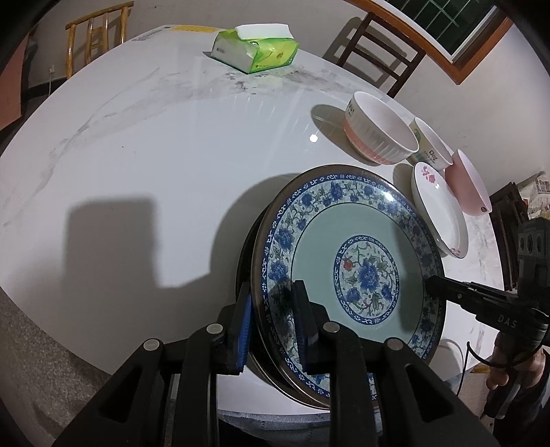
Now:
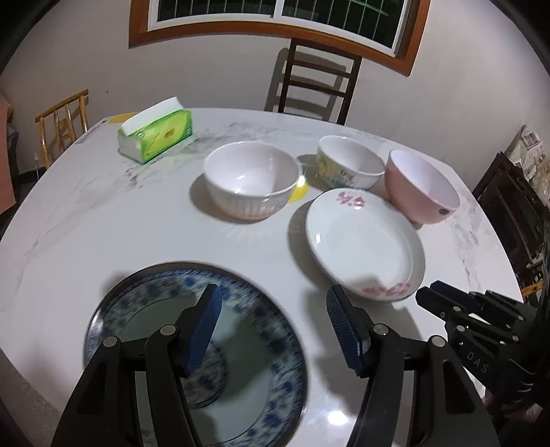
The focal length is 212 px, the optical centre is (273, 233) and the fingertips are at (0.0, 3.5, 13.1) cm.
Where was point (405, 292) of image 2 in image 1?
[459, 255]
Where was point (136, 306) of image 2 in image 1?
[319, 205]
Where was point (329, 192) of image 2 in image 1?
[420, 163]
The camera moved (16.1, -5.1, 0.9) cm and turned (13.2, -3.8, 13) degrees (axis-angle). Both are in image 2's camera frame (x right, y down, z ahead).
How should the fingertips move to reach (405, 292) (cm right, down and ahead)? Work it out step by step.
In image 1: (459, 255)
Lens distortion: too large to triangulate
Depth ≈ 19.9 cm
Right of the camera ≈ 14.8 cm
Down from the camera ≈ 6.6 cm
From the fingertips = (right, down, depth) − fingertips = (14.8, 6.6, 19.9) − (0.0, 3.5, 13.1) = (14.8, 3.1, 6.8) cm
Between the fingers? no
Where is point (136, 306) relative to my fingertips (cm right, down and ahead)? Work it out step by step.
In image 1: (319, 205)
Lens distortion: too large to triangulate
Depth ≈ 15.9 cm
Right of the camera ≈ -12.8 cm
Down from the camera ≈ 6.8 cm
From the fingertips = (right, down, depth) − fingertips = (-12.8, 6.8, 15.9) − (0.0, 3.5, 13.1) = (-12.8, 3.3, 2.8) cm
Between the fingers? no
